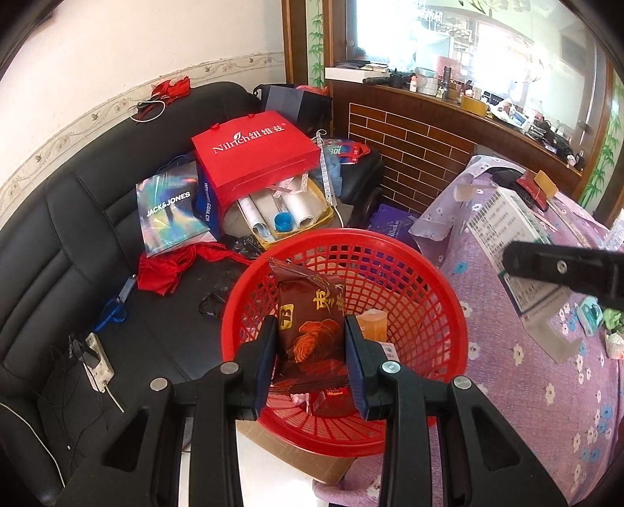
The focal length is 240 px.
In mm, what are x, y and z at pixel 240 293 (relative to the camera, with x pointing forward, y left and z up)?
(192, 59, -28)

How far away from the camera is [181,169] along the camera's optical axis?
0.682 metres

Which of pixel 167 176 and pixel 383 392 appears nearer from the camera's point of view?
pixel 383 392

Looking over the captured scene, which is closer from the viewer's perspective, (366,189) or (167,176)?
(167,176)

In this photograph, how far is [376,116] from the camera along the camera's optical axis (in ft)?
2.880

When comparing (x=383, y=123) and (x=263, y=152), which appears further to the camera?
(x=383, y=123)

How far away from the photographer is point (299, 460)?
0.237m

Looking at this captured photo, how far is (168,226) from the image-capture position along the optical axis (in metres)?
0.627

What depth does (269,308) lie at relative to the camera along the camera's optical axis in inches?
9.12

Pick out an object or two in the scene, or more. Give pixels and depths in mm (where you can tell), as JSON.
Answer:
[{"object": "red mesh basket", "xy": [421, 281]}, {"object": "red Nilrich bag", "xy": [254, 156], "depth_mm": 663}, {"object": "brown snack wrapper", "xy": [308, 312], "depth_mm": 106}, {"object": "box", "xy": [503, 230], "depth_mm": 100}, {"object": "black sofa", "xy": [78, 218]}]

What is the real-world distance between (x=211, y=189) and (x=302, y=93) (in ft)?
1.765

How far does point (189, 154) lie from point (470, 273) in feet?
2.976

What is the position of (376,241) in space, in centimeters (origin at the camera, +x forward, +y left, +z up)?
(23.9, -6.7, 1.9)

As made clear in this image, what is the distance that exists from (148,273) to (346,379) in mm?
745

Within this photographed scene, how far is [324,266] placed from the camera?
266 millimetres

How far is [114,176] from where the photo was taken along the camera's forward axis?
576 millimetres

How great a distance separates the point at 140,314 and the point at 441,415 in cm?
77.4

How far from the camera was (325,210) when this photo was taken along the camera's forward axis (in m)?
0.694
